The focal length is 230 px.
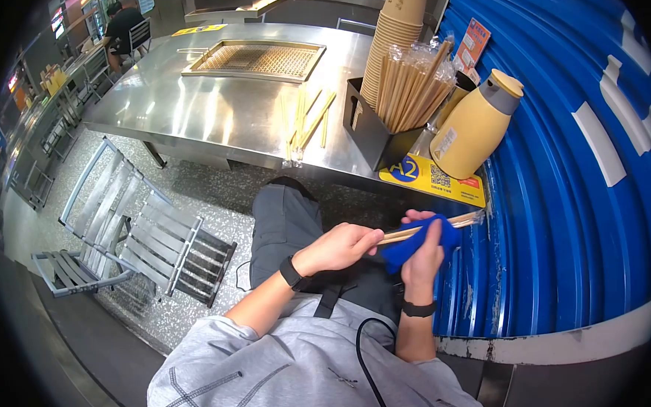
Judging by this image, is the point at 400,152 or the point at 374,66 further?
the point at 400,152

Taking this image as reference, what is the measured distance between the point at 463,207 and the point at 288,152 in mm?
572

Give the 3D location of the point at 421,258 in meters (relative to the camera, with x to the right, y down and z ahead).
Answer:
(0.155, 0.090, 0.337)

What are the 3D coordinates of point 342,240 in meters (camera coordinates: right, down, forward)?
(0.026, 0.057, 0.354)

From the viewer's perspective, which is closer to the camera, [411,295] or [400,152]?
[411,295]

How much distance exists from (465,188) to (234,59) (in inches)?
35.81

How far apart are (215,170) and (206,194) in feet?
0.544

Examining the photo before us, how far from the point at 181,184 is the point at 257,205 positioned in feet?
2.960

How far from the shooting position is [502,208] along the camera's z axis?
43.2 centimetres

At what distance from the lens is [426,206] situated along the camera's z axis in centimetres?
91.2

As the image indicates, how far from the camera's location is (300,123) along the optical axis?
1.726ft

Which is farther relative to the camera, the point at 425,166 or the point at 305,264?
the point at 425,166

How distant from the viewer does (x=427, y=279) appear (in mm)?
340

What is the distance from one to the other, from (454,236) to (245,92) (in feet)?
2.131

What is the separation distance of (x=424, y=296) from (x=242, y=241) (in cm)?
94.9

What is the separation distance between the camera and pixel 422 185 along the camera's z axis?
1.620ft

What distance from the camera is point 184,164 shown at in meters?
1.275

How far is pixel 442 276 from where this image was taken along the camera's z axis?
2.085ft

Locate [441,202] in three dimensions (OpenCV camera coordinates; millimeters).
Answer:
(450, 1, 801)

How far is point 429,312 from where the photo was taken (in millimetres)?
351

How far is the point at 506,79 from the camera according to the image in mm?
295
